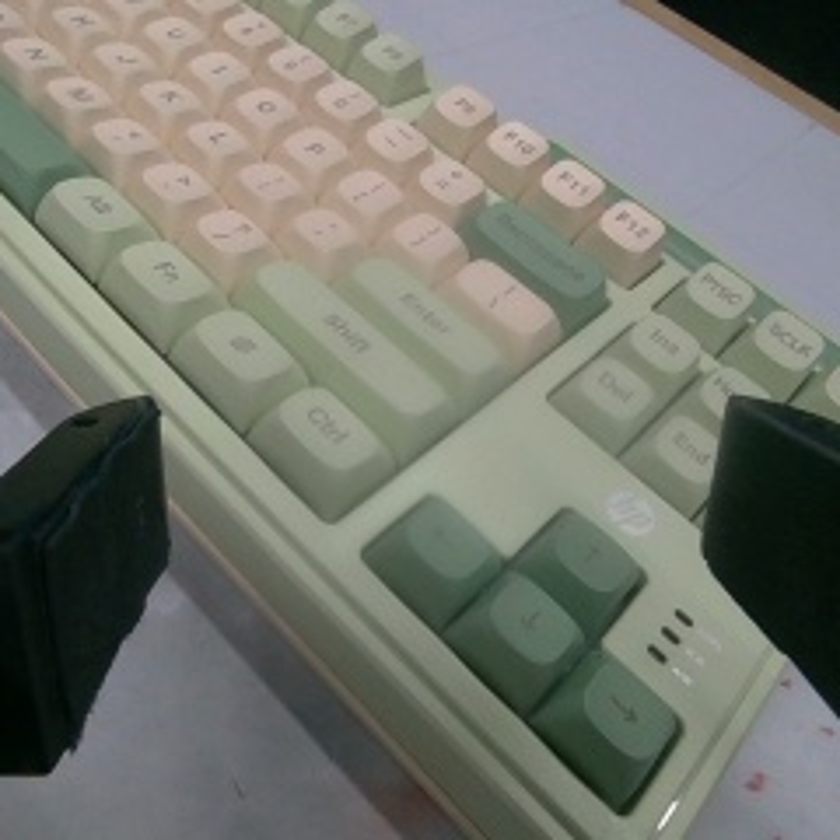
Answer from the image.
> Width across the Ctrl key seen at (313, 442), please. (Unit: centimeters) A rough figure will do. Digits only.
2
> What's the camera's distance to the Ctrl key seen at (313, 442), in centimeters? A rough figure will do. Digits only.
14
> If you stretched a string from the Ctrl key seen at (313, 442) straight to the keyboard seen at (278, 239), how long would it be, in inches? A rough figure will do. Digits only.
2
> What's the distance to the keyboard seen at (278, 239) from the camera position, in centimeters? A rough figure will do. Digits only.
17
